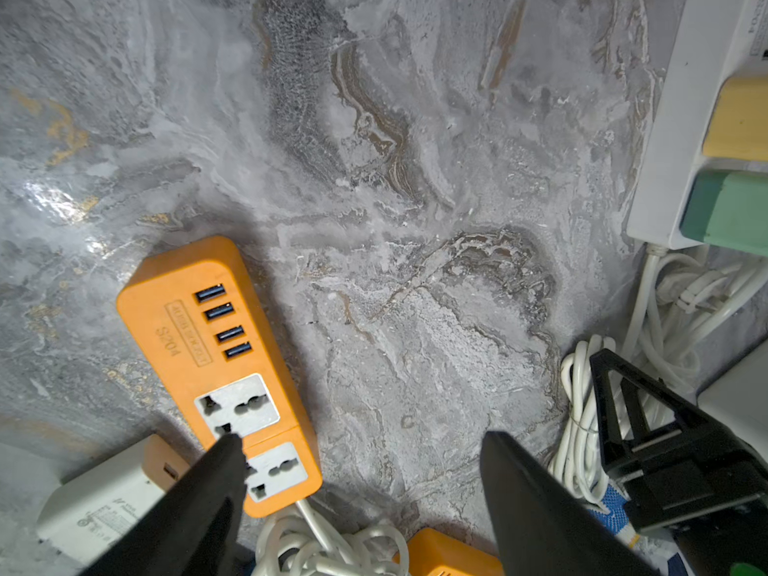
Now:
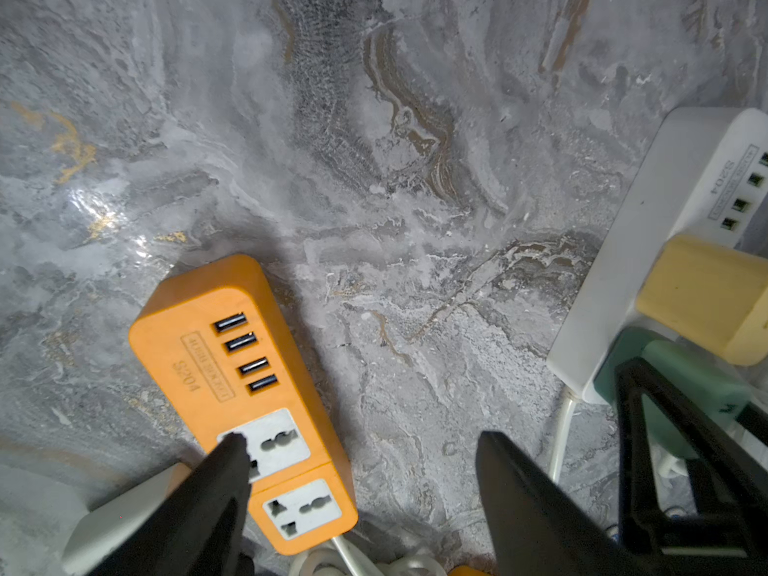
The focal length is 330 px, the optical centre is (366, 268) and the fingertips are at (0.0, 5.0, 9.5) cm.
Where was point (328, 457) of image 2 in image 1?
[296, 422]
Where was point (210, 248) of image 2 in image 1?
[191, 230]
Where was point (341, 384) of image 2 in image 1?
[309, 359]
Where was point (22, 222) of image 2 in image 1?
[14, 199]
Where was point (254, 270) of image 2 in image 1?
[232, 249]
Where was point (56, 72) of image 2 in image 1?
[55, 65]
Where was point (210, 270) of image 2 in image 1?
[191, 248]
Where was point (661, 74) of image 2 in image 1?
[577, 97]
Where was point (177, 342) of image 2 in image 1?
[161, 310]
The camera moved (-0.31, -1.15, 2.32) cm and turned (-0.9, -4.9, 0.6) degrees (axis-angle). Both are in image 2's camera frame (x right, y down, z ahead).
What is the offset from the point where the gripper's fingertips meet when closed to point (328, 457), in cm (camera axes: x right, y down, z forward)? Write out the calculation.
In image 1: (296, 422)
Lens distortion: small
Corrected for the turn = (296, 422) rotated by (0.9, 4.9, -0.6) degrees = (327, 414)
Shift in y = 414 − 457 = -43 px
Pixels from centre = 414 − 268 = 146 px
Depth = (focal length × move down − pixels from centre × move ahead) ÷ shift = (330 × (-1.15) − 146 × 2.32) ÷ (-43) = (-379.5 − 338.72) ÷ (-43) = -718.22 ÷ (-43) = 16.7 cm
Right of the camera ≈ -1.9 cm
Down from the camera ≈ 9.0 cm
Offset = (right, down, depth) − fingertips = (-1.9, 9.0, 16.7) − (0.0, 5.0, 9.5) = (-1.9, 4.0, 7.2) cm
Between the fingers? no
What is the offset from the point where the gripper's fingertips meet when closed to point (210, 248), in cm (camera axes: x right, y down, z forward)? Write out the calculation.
In image 1: (191, 230)
Lens distortion: small
Corrected for the turn = (191, 230) rotated by (0.9, 4.9, -0.6) degrees = (225, 228)
Shift in y = 228 − 248 = -20 px
Pixels from centre = 228 − 268 = -40 px
Depth = (focal length × move down − pixels from centre × move ahead) ÷ shift = (330 × (-1.15) − (-40) × 2.32) ÷ (-20) = (-379.5 − (-92.8)) ÷ (-20) = -286.7 ÷ (-20) = 14.3 cm
Right of the camera = (x − centre x) × depth ÷ focal length = (210 − 366) × 14.3 ÷ 330 = -6.8 cm
Down from the camera = (y − centre y) × depth ÷ focal length = (248 − 268) × 14.3 ÷ 330 = -0.9 cm
Offset = (right, down, depth) − fingertips = (-6.8, -0.9, 14.3) − (0.0, 5.0, 9.5) = (-6.8, -5.9, 4.8) cm
Between the fingers? no
